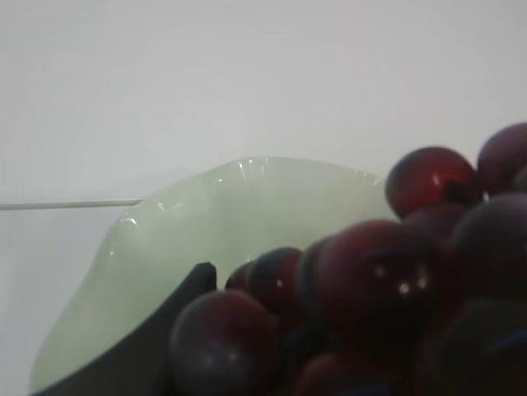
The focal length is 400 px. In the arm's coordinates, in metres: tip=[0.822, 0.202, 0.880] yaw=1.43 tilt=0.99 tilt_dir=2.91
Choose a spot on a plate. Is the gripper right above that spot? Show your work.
Plate: pixel (207, 223)
Where the gripper would land: (238, 373)
Offset right in the image ≈ -0.024 m
Offset up in the image ≈ 0.067 m
Image right, in the arm's axes = (cos(yaw), sin(yaw)) = (cos(1.43), sin(1.43)) = (0.140, 0.990)
Image up, in the arm's axes = (-sin(yaw), cos(yaw)) = (-0.990, 0.140)
Move = offset right × image right + offset up × image up = -0.024 × (0.140, 0.990) + 0.067 × (-0.990, 0.140) = (-0.070, -0.014) m
Target = tip + move = (0.822, 0.202) + (-0.070, -0.014) = (0.752, 0.188) m
Length of the move = √((-0.070)² + (-0.014)²) = 0.071 m
Lined up (within 0.02 m)? 0.071 ≥ 0.02, so no
